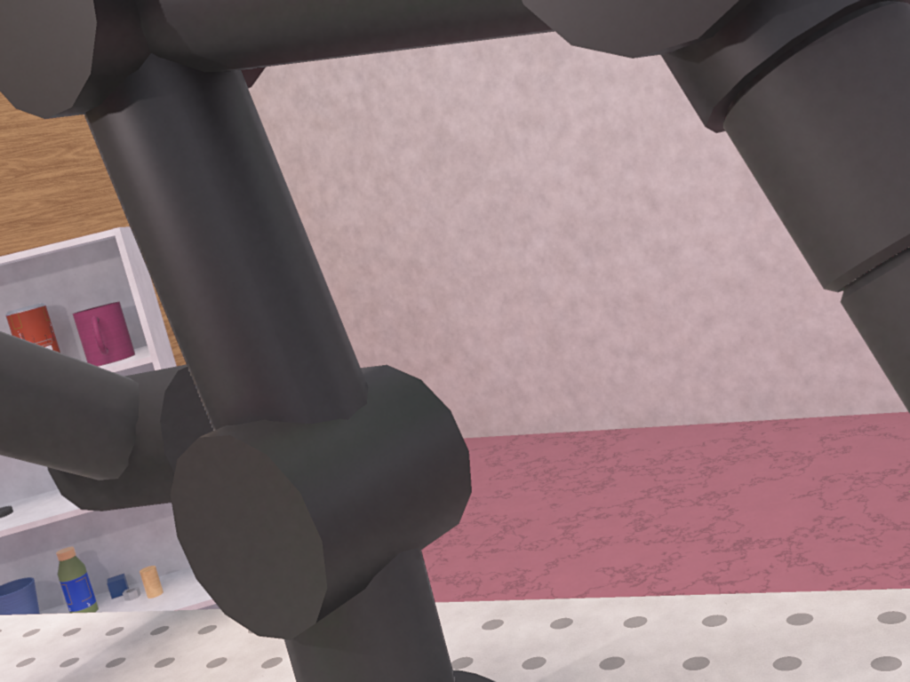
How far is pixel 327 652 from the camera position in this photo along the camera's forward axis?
0.489m

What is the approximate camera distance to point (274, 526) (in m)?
0.457

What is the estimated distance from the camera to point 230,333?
472mm

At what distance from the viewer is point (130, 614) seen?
911mm

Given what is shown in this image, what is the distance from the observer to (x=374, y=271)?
417.4 cm

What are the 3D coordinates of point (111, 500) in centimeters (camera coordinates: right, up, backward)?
(-27.3, -12.7, -82.9)

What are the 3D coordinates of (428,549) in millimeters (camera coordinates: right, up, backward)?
(-75, -599, -2999)

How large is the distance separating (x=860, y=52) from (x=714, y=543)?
237.1 cm

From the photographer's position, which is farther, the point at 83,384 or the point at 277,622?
the point at 83,384

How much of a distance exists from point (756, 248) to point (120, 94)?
119.22 inches

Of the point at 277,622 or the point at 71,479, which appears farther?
the point at 71,479

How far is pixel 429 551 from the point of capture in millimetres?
2983

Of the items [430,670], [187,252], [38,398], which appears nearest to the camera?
[187,252]

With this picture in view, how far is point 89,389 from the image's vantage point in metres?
0.757

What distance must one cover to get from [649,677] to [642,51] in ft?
1.289

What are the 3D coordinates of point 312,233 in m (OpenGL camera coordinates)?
(-0.589, 0.446, -4.305)

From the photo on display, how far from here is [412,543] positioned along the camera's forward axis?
50.2 cm

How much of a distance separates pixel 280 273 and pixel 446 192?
3441 millimetres

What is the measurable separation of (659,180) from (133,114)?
3.074 meters

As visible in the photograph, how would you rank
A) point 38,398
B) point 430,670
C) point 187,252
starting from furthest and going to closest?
point 38,398
point 430,670
point 187,252

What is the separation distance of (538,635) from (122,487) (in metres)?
0.347

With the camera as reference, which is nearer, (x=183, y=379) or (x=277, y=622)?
(x=277, y=622)

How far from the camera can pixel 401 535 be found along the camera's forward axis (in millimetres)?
486
